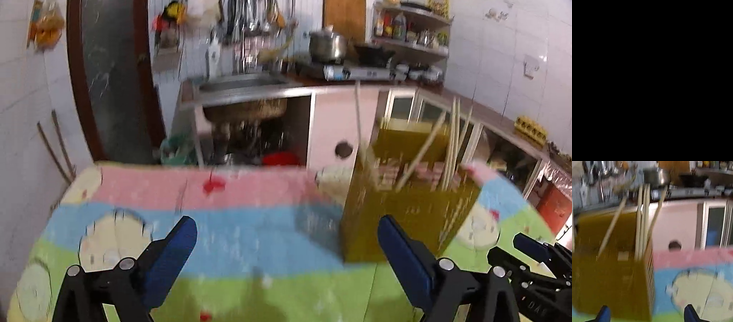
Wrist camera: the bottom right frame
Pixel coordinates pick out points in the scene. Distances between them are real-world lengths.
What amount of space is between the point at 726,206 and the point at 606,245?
1464mm

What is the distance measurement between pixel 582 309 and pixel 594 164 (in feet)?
4.521

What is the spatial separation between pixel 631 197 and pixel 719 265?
1.248m

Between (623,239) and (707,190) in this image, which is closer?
(623,239)

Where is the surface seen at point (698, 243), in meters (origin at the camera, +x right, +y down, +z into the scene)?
(0.473, 0.014, 1.468)

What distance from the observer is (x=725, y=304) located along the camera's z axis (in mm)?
230

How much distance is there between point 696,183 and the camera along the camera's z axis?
134.9cm

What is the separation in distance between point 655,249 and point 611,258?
1160mm

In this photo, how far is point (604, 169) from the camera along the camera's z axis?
4.114 feet

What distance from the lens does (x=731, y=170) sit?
1.470 meters

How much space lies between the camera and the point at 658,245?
1328mm

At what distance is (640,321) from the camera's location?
216 millimetres

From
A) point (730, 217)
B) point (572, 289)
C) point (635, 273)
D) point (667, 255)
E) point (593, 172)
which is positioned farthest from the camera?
point (730, 217)

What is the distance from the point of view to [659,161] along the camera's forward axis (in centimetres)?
151.2

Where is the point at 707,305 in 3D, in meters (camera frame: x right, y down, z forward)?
(0.101, 0.111, 0.238)

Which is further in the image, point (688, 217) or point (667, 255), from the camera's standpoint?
point (688, 217)

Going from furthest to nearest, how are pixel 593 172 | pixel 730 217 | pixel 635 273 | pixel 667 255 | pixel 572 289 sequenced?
pixel 730 217, pixel 593 172, pixel 667 255, pixel 572 289, pixel 635 273

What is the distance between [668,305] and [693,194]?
1205 millimetres

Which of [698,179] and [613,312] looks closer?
[613,312]

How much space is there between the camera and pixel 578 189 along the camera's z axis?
131.5 centimetres

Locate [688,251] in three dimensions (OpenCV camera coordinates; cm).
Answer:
(9.8, 2.7, 40.1)

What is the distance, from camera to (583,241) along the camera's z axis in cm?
24.9

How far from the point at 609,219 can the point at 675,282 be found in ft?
0.601
